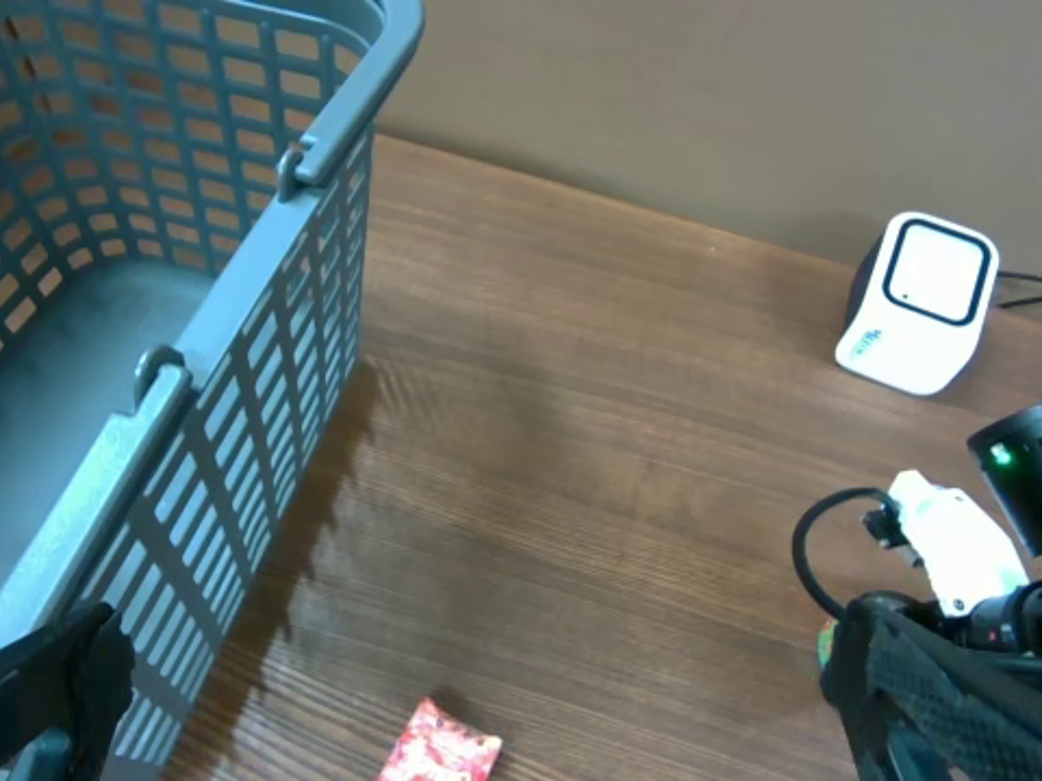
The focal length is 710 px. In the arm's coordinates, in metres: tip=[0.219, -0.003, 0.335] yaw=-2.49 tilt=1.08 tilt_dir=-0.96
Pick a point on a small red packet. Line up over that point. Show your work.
Small red packet: at (443, 745)
Spot straight below the gripper: below the picture
Gap right in the picture ≈ 0.009 m
Gap up in the picture ≈ 0.037 m
Picture right, in the arm's axes = (cos(yaw), sin(yaw)) = (cos(-2.49), sin(-2.49)) = (-0.795, -0.606)
Picture up, in the arm's axes = (-sin(yaw), cos(yaw)) = (0.606, -0.795)
Move = gap right × picture right + gap up × picture up = 0.009 × (-0.795, -0.606) + 0.037 × (0.606, -0.795) = (0.015, -0.035) m
New position = tip + move = (0.219, -0.003) + (0.015, -0.035) = (0.234, -0.038) m
Distance to move = √(0.015² + (-0.035)²) = 0.038 m
Lined up to begin with (within 0.02 m)? 0.038 ≥ 0.02, so no
